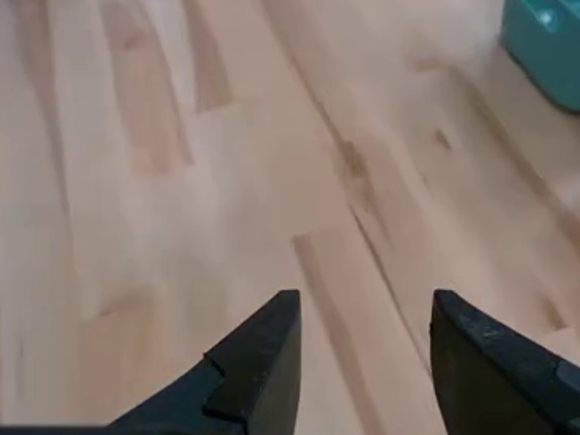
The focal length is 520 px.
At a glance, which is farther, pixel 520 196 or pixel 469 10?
pixel 469 10

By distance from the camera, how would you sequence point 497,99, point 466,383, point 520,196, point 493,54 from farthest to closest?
point 493,54 > point 497,99 > point 520,196 > point 466,383

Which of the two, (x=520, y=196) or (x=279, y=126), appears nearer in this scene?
(x=520, y=196)

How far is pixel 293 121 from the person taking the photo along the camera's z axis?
0.386 metres

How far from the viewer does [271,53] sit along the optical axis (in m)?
0.431

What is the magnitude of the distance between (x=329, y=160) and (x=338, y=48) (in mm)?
120

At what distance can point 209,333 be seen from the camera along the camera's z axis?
0.296 meters

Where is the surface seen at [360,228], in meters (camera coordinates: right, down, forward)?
(0.046, 0.007, 0.329)

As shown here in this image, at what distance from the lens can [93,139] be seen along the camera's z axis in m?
0.388

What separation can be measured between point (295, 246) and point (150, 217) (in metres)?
0.097

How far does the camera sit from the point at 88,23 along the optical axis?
1.535 ft

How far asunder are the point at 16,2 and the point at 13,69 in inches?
3.76

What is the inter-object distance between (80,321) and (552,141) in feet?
1.092

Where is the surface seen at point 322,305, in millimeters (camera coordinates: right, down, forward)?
(20, 51, 301)

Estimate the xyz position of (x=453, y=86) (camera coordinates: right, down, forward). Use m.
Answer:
(0.127, -0.101, 0.396)

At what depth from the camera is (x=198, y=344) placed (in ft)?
0.960

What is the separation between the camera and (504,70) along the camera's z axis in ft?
1.322

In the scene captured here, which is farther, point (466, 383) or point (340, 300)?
point (340, 300)

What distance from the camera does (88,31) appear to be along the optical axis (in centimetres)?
46.2

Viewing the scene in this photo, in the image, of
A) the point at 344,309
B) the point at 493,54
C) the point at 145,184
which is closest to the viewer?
the point at 344,309

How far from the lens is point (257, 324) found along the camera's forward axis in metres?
0.088

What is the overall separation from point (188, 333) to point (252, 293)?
4.2cm

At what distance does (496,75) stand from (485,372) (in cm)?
37.6
